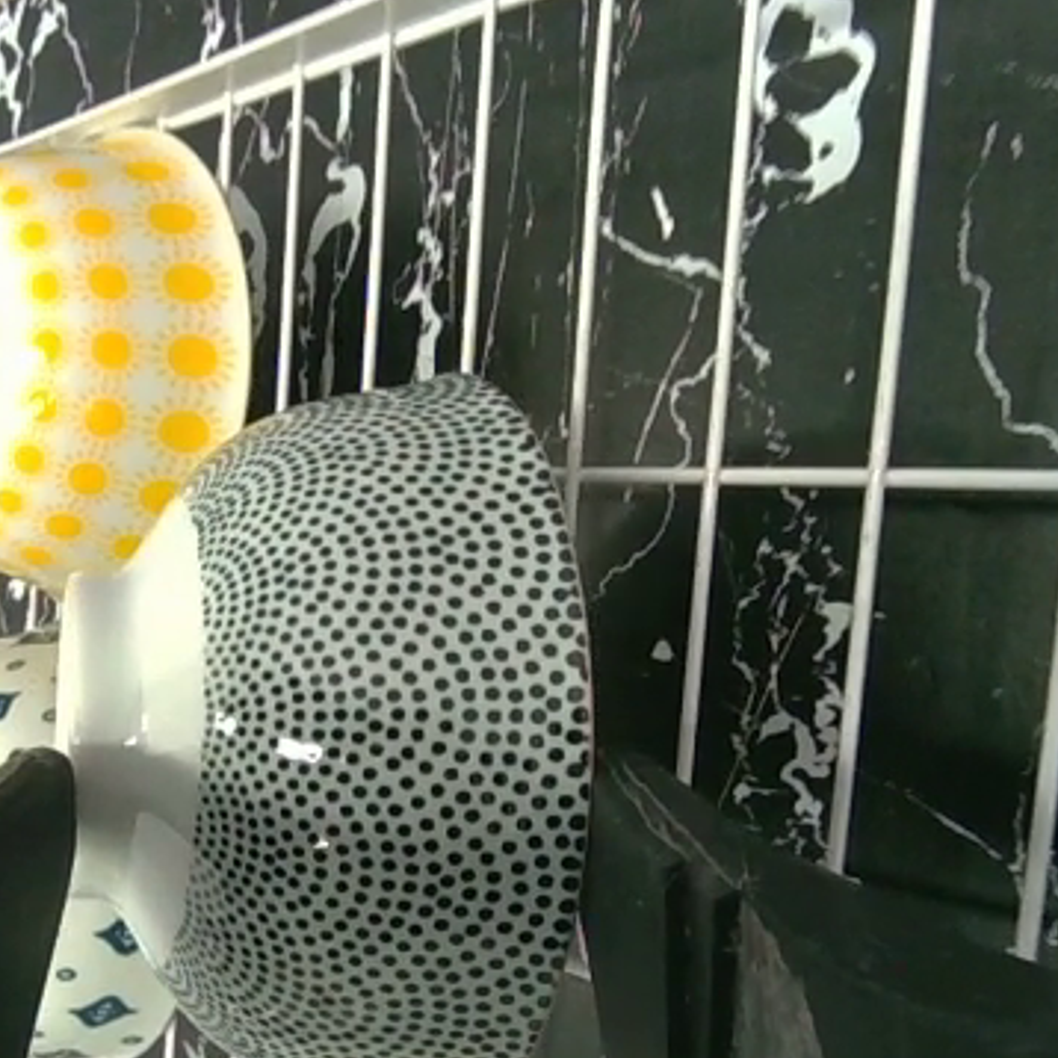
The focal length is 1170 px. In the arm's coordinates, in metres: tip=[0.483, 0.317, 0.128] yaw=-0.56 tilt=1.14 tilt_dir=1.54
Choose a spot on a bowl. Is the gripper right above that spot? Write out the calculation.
Bowl: at (48, 326)
Going straight down, the gripper lands at: (326, 771)
Error right in the picture ~ -0.108 m
Error up in the picture ~ 0.084 m
Picture right, in the arm's axes = (cos(yaw), sin(yaw)) = (cos(-0.56), sin(-0.56)) = (0.847, -0.531)
Picture up, in the arm's axes = (-sin(yaw), cos(yaw)) = (0.531, 0.847)
Move = error right * picture right + error up * picture up = -0.108 * (0.847, -0.531) + 0.084 * (0.531, 0.847) = (-0.047, 0.128) m
New position = tip + move = (0.483, 0.317) + (-0.047, 0.128) = (0.436, 0.445) m
Length of the move = sqrt((-0.047)**2 + 0.128**2) = 0.136 m
Lined up (within 0.02 m)? 0.136 >= 0.02, so no
